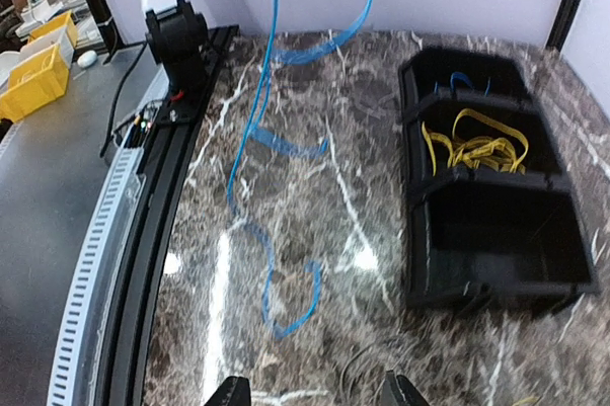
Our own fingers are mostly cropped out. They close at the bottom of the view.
Estimate how far the black edge rail at (172, 140) sits to the left or right of the gripper tips. Measure in cm. Use signs: + is right.
Answer: -20.4
If the gripper moves 58 cm in the direction it points, is it still short of the black edge rail at (172, 140), or not? Reply YES or NO.
Answer: NO.
